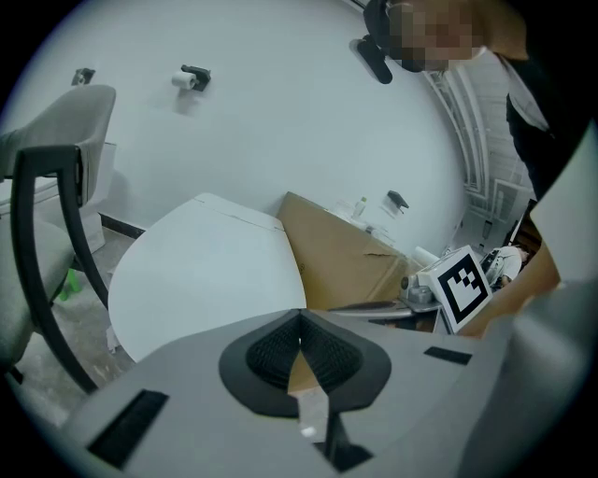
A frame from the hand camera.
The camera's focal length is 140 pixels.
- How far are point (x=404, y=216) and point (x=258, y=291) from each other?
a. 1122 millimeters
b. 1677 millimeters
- b
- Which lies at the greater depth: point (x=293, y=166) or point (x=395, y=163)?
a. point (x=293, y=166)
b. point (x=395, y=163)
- b
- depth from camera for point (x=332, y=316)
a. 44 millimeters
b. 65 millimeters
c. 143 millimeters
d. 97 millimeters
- d
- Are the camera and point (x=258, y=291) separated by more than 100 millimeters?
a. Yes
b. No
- a
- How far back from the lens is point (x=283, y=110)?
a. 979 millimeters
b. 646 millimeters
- b
